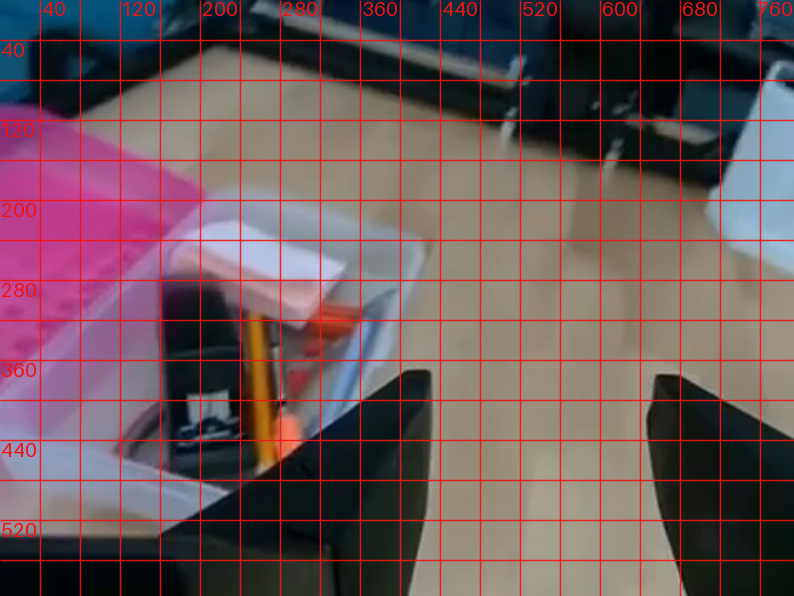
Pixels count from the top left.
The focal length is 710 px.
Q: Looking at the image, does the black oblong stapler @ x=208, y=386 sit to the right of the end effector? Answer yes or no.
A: No.
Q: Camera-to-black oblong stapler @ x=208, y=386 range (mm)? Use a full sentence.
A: From the viewpoint of this photo, the black oblong stapler @ x=208, y=386 is 294 mm away.
